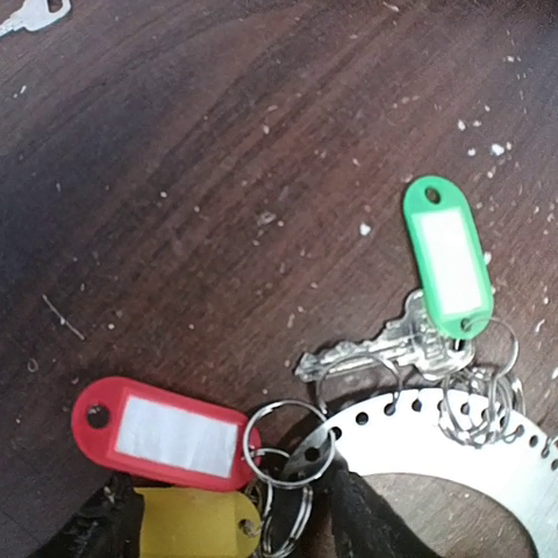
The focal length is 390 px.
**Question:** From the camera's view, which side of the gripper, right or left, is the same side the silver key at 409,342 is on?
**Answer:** Right

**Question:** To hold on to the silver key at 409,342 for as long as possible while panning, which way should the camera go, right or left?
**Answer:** Right

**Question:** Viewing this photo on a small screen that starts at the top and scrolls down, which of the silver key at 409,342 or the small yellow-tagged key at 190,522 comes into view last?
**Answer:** The small yellow-tagged key

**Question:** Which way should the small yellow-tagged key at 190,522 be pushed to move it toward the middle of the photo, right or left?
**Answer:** Right

